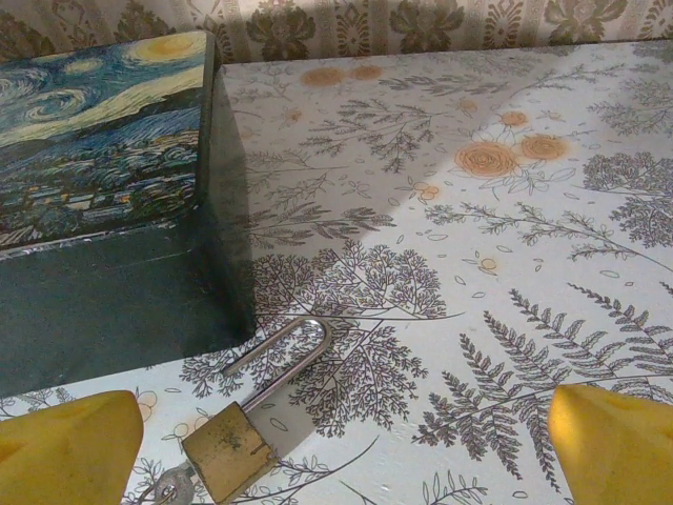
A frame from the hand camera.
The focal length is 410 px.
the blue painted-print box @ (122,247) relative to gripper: 73 millimeters left, 16 millimeters up and 55 millimeters forward
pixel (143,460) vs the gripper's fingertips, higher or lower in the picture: lower
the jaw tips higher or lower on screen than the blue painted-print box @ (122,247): lower
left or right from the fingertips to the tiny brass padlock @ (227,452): left
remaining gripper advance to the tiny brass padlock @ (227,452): 38 millimeters
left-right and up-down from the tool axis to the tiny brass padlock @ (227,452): 43 millimeters left and 61 millimeters down
